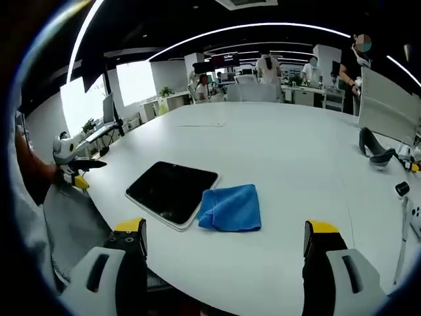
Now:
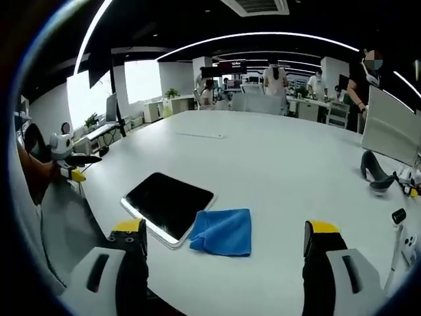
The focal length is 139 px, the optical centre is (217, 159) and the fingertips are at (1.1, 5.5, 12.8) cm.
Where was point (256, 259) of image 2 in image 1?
[265, 234]
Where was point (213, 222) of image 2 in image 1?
[220, 199]
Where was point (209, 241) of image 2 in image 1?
[218, 218]
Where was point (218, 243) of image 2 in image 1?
[226, 219]
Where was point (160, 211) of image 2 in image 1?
[166, 197]
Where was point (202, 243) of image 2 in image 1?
[210, 220]
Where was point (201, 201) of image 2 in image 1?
[206, 183]
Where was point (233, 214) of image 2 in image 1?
[239, 190]
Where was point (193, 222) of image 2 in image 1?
[200, 202]
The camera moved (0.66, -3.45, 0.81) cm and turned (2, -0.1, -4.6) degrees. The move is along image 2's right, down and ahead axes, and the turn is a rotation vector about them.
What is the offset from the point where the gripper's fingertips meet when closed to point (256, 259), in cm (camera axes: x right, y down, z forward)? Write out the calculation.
Same point in image 1: (265, 234)
Lens distortion: too large to triangulate
Depth by eye ≈ 18.4 cm
Right of the camera ≈ 6.5 cm
Down from the camera ≈ 16.8 cm
Offset = (right, down, depth) − fingertips = (6.5, 16.8, 18.4) − (1.1, 5.5, 12.8) = (5.4, 11.3, 5.6) cm
Between the fingers? no
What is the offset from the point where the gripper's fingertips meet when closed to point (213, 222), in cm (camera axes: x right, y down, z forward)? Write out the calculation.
Same point in image 1: (220, 199)
Lens distortion: too large to triangulate
Depth by eye ≈ 25.3 cm
Right of the camera ≈ -0.9 cm
Down from the camera ≈ 12.4 cm
Offset = (right, down, depth) − fingertips = (-0.9, 12.4, 25.3) − (1.1, 5.5, 12.8) = (-2.0, 6.9, 12.5) cm
Between the fingers? no
